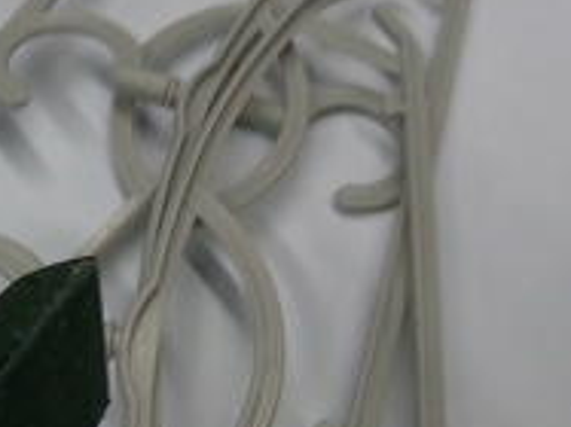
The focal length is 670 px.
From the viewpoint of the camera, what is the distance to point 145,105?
0.29 metres

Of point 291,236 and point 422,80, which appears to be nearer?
point 291,236

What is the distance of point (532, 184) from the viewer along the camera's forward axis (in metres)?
0.28

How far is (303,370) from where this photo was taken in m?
0.23

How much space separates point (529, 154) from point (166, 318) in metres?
0.17

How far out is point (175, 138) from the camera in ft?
0.86

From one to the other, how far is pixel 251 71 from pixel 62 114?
84 millimetres

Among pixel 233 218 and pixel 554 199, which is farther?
pixel 554 199

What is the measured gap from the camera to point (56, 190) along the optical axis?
27.0cm

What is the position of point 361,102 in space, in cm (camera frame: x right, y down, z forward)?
(3.4, -4.9, 29.5)

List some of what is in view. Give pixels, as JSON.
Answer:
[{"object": "grey hangers", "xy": [254, 266]}]

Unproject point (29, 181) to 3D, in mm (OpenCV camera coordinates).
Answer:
(-105, -13, 272)

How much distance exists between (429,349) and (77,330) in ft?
0.56

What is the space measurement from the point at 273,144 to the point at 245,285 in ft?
0.23

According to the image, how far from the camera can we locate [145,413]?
203 millimetres

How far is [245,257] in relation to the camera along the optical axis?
24.2 centimetres

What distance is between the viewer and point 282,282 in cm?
25.1

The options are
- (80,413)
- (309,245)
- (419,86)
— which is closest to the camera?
(80,413)
